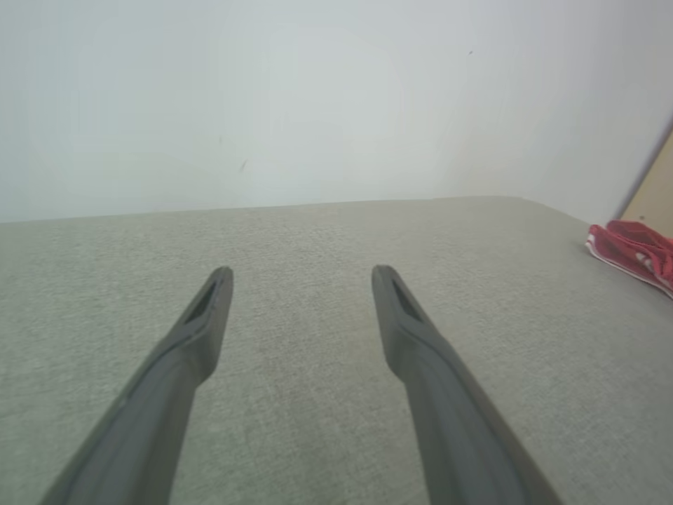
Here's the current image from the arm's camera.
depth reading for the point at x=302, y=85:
19in
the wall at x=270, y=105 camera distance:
19in
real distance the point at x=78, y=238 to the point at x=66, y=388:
6in
